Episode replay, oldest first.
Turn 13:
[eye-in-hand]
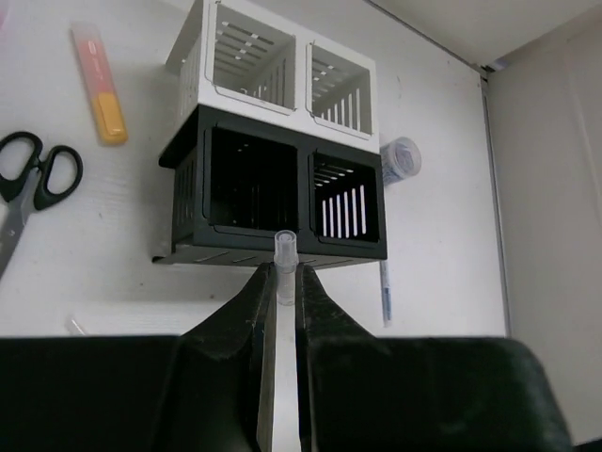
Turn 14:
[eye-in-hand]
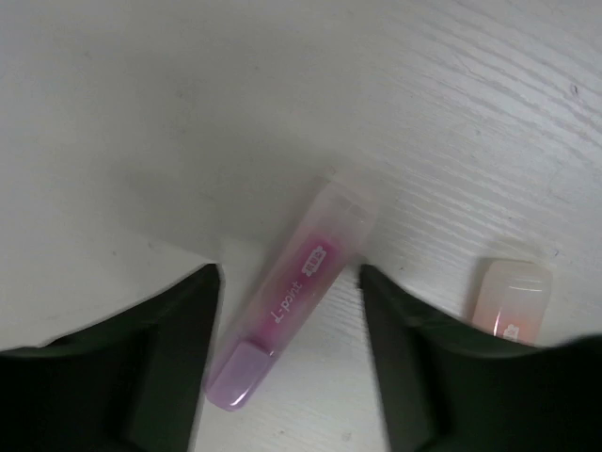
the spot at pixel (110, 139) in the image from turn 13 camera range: 0.341m
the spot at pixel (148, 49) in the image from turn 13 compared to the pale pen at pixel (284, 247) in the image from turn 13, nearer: The pale pen at pixel (284, 247) in the image from turn 13
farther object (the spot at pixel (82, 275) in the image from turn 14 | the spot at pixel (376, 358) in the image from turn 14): The spot at pixel (82, 275) in the image from turn 14
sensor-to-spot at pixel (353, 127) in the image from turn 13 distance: 0.391m
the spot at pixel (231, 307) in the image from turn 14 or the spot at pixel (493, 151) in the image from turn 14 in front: The spot at pixel (493, 151) in the image from turn 14
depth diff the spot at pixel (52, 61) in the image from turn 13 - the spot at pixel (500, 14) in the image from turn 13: -0.323m
